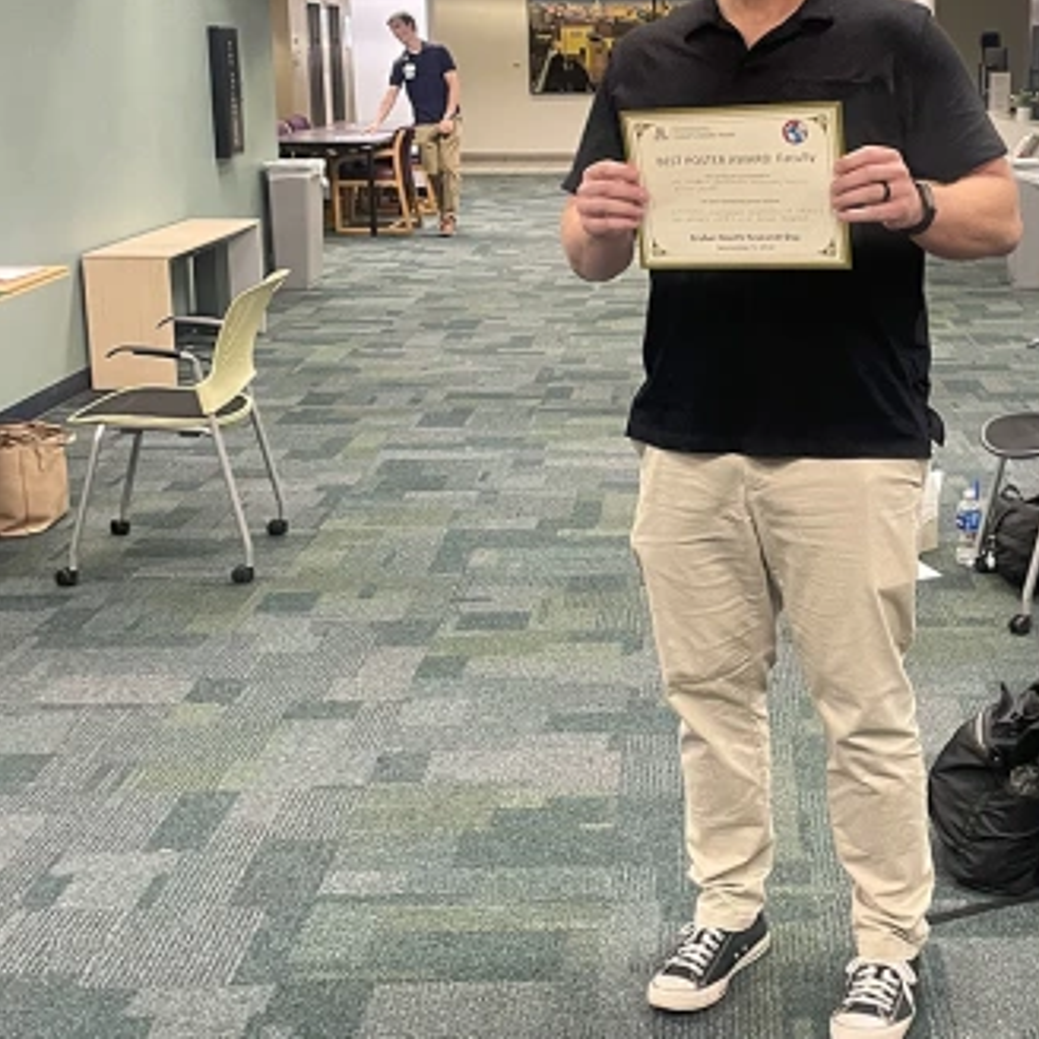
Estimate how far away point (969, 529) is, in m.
4.152
